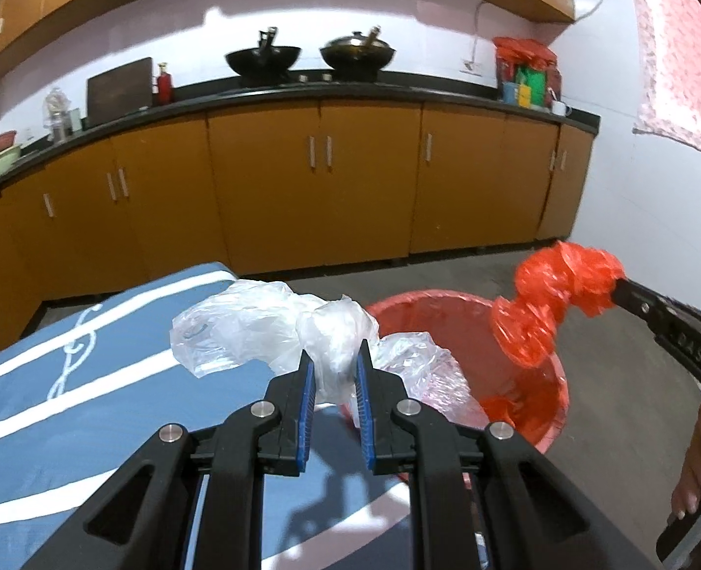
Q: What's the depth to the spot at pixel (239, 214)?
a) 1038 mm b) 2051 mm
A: a
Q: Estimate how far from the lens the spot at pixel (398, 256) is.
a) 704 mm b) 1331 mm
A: b
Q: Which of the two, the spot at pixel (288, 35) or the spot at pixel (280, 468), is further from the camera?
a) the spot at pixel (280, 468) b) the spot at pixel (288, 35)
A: b
